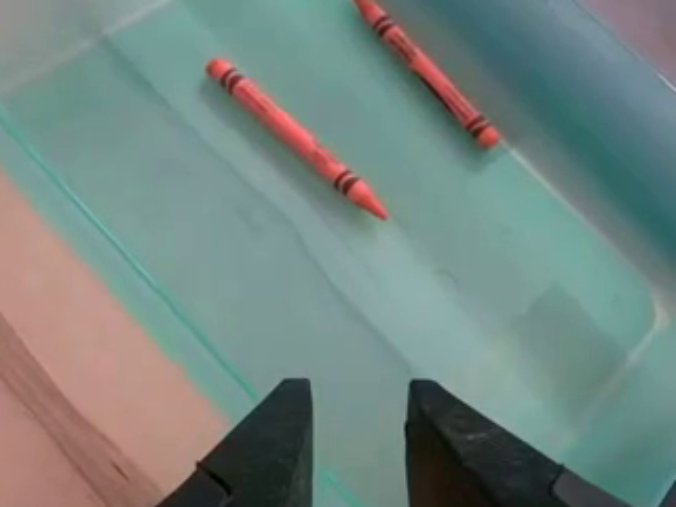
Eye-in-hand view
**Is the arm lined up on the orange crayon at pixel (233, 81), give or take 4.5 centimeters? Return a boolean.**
false

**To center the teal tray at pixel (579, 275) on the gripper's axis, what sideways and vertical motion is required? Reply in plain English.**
Move the gripper 10.0 centimeters right and 3.3 centimeters down.

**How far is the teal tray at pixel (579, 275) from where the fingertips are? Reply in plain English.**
Around 19.9 centimeters to the teal tray.

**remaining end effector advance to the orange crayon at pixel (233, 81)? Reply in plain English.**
It's 18.4 centimeters.

